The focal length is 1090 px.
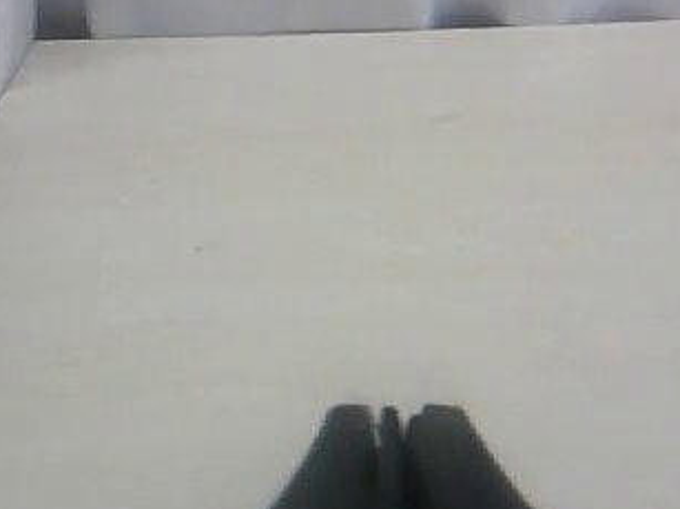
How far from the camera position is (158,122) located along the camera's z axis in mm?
593

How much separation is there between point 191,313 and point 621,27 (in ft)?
1.141

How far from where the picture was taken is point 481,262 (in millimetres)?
465

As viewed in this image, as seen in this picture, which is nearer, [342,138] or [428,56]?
[342,138]

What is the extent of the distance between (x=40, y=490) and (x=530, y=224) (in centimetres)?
23.5

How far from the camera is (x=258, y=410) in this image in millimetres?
400

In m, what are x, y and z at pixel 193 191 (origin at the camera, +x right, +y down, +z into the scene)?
(-0.070, -0.031, 0.533)

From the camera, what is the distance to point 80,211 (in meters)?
0.526

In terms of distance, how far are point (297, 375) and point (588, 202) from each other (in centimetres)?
17.0

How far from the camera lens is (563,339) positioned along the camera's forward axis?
0.417m

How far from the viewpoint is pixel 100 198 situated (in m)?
0.534

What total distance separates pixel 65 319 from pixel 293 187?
0.425 ft

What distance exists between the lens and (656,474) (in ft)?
1.162

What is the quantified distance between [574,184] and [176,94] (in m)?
0.239

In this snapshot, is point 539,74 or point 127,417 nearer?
point 127,417

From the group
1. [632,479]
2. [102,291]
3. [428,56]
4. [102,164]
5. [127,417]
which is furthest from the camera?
[428,56]

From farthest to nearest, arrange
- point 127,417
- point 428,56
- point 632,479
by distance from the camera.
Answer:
point 428,56 → point 127,417 → point 632,479

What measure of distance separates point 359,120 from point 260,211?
0.097m

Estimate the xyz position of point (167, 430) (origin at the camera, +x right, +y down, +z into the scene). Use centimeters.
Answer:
(-6.1, 6.3, 39.6)

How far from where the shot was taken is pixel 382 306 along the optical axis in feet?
1.455

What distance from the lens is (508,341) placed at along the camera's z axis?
419 mm

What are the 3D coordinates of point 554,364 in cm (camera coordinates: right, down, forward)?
(8.1, 4.1, 40.5)
